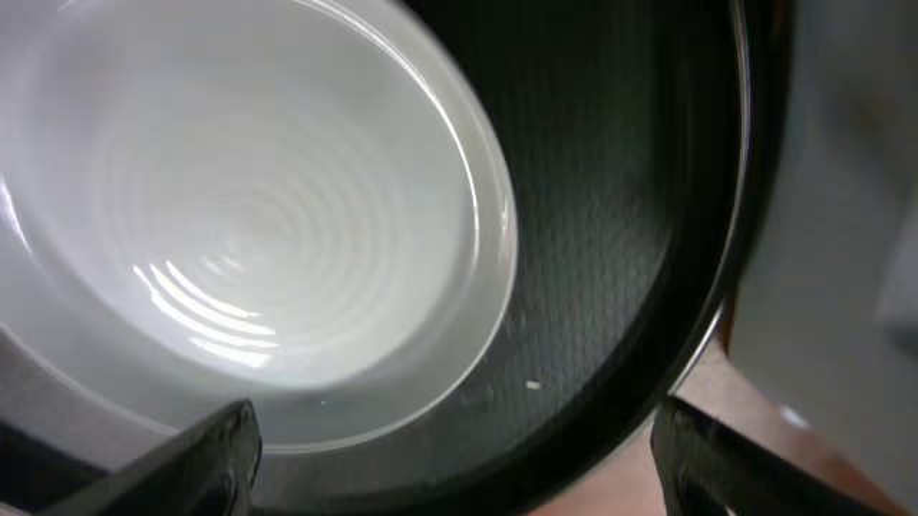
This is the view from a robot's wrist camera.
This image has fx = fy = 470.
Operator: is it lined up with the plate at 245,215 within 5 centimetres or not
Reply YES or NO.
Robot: NO.
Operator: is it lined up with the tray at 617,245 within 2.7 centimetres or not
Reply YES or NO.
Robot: NO.
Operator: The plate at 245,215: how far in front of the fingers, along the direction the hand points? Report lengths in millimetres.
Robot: About 89 millimetres.
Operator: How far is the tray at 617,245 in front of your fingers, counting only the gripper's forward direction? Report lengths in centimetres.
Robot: About 9.4 centimetres.
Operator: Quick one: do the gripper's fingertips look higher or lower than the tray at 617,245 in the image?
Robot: Lower.
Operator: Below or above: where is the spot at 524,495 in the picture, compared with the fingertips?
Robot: Below.
